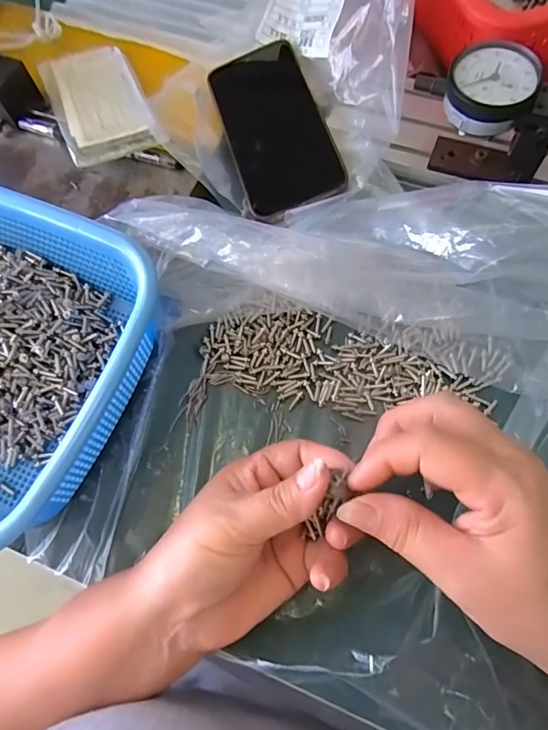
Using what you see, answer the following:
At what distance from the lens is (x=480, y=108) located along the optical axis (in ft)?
0.93

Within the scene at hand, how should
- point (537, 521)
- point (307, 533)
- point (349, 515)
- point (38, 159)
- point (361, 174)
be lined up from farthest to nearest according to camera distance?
1. point (38, 159)
2. point (361, 174)
3. point (307, 533)
4. point (349, 515)
5. point (537, 521)

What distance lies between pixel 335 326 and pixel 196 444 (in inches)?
5.12

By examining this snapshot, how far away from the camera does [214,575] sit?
22.2cm

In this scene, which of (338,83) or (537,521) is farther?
(338,83)

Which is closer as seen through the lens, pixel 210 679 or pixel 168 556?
pixel 168 556

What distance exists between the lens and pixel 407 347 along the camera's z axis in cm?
32.1

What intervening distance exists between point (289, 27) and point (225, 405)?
1.077 feet

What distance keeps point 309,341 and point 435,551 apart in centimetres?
16.9

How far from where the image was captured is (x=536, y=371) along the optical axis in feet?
0.99

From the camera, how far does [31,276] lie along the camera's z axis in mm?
334

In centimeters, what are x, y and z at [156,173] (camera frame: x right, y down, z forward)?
(-9.6, -15.6, 37.4)

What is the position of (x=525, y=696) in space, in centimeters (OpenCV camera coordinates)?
(13.5, 17.8, 24.5)

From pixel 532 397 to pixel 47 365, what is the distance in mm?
324

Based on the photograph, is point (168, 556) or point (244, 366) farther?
point (244, 366)

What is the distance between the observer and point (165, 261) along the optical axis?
0.31 m

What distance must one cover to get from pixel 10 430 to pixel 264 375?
0.572 ft

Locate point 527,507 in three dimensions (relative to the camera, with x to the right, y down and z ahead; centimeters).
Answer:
(10.2, 5.7, 18.4)

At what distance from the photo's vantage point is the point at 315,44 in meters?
0.37

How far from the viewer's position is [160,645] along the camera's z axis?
0.23m

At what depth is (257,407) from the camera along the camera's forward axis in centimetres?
31.5

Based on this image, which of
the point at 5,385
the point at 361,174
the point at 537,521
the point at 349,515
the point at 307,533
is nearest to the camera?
the point at 537,521

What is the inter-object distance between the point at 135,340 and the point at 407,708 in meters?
0.25
